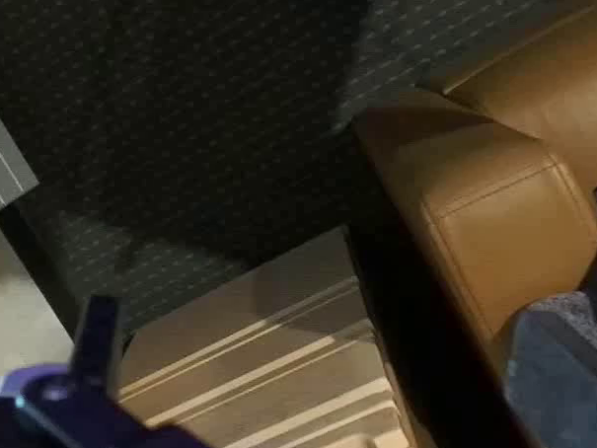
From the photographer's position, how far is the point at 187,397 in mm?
810

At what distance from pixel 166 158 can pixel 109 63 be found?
184 mm

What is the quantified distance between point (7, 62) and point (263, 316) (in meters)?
0.652

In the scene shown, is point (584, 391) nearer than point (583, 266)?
Yes

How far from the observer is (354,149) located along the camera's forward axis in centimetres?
122.0

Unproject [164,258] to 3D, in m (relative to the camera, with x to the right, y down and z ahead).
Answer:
(-0.239, 0.060, 1.264)

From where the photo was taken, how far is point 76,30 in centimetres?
117.1

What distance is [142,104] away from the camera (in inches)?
47.29

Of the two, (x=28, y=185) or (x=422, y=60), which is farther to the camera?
(x=422, y=60)

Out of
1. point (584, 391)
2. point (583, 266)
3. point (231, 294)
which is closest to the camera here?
point (584, 391)

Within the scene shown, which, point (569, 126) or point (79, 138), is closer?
point (569, 126)

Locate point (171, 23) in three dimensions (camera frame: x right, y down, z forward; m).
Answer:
(-0.208, -0.327, 1.169)

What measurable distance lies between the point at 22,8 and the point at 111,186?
0.330 m

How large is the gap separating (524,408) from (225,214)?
1098mm

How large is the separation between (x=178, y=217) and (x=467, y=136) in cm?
74.8

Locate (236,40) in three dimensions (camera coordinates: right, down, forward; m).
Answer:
(-0.103, -0.296, 1.177)

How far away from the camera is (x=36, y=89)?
119.5cm

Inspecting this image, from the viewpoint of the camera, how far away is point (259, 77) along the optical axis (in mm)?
1191

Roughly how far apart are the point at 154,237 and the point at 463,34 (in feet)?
1.968

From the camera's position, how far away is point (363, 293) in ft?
2.669

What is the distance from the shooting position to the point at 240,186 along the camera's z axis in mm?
1233

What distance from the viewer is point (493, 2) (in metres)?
1.168

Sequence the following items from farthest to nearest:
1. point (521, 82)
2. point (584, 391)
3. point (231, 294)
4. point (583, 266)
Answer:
point (231, 294) > point (521, 82) > point (583, 266) > point (584, 391)
